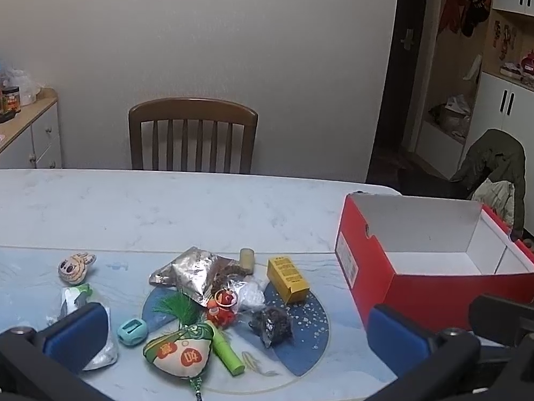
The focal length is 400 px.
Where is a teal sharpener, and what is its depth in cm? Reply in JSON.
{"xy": [132, 332], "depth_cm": 44.2}
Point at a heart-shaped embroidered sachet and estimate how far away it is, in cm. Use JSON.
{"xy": [180, 352], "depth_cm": 40.2}
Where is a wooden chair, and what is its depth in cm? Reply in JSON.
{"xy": [193, 110], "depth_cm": 135.1}
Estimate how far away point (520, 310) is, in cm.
12.5
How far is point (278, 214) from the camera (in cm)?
75.5
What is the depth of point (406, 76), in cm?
305.6
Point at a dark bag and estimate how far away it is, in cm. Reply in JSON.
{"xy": [272, 326], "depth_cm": 46.0}
